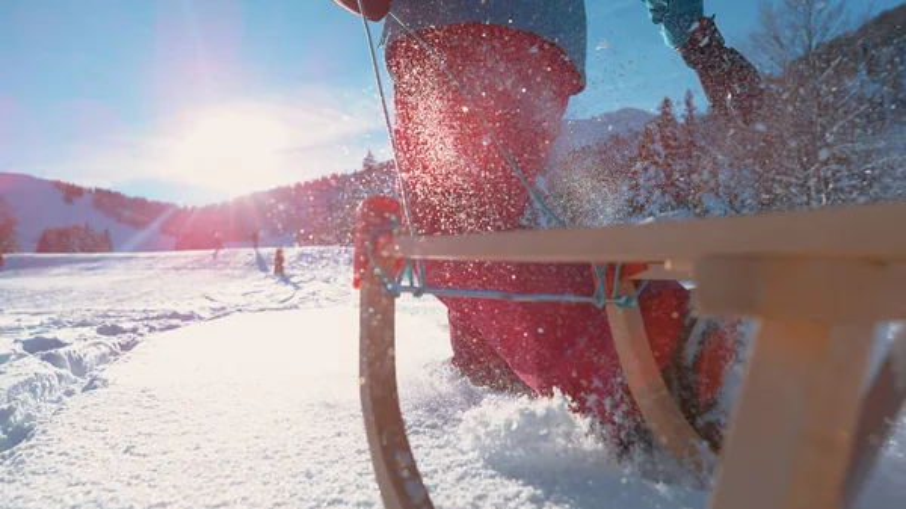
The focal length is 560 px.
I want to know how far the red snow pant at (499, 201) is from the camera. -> 104.6 centimetres
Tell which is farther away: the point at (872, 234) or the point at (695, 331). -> The point at (695, 331)
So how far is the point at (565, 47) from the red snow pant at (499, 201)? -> 32.5 centimetres
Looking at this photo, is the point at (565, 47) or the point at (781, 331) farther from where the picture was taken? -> The point at (565, 47)
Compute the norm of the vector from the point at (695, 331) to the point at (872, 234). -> 51.2 centimetres
